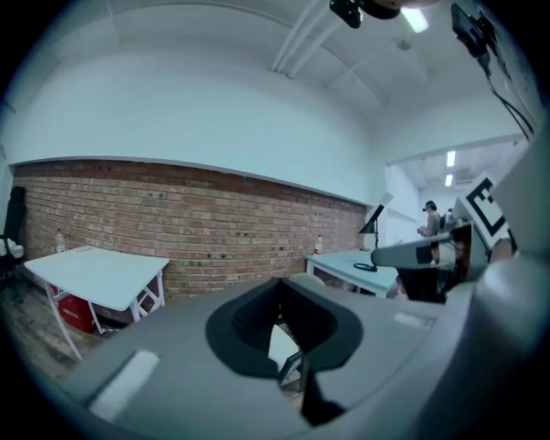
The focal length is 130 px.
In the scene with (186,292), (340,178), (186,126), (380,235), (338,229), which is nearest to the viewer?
(186,126)

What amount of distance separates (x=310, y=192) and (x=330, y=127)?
88.5 cm

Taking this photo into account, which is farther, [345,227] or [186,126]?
[345,227]

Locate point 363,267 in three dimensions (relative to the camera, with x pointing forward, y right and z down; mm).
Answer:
(903, 706, 422)

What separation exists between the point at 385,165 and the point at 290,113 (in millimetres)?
1687

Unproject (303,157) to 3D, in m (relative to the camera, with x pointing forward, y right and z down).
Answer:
(1.126, 0.252, -0.541)

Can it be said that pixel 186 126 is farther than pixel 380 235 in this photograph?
No

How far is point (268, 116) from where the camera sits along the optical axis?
0.969m

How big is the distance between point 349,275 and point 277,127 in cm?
132.4

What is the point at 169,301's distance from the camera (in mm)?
726

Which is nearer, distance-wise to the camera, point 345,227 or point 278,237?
point 278,237

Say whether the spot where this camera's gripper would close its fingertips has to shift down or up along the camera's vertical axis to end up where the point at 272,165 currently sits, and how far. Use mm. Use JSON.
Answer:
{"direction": "up", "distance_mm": 456}

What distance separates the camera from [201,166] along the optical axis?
0.785 metres

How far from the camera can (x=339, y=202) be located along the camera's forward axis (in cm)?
155.8

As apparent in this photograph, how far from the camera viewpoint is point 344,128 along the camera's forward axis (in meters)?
1.474

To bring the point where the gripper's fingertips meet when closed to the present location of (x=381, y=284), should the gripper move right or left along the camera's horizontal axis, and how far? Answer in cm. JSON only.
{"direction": "right", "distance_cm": 64.4}

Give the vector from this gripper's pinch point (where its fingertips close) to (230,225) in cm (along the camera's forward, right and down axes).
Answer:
(86.1, -36.3, 2.0)

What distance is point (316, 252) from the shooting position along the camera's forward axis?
121.8cm

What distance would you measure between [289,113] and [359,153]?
123.2 centimetres

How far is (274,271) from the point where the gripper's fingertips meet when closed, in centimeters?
111.8

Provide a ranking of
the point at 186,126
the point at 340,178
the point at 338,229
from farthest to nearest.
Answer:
1. the point at 338,229
2. the point at 340,178
3. the point at 186,126

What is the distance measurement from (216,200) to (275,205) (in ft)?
1.613

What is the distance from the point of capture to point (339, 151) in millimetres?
1374

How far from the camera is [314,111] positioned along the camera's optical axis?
1230 mm

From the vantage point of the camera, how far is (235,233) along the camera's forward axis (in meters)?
0.984

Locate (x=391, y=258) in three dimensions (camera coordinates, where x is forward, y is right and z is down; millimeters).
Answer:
(124, 141, 52)

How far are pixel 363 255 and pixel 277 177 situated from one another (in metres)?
1.330
